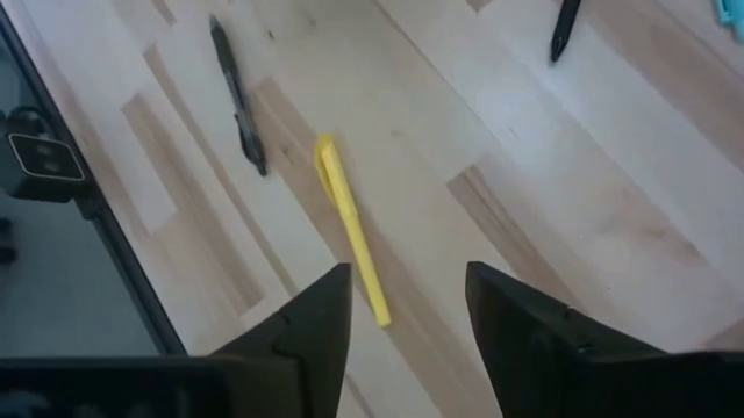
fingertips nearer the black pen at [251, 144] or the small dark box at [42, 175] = black pen
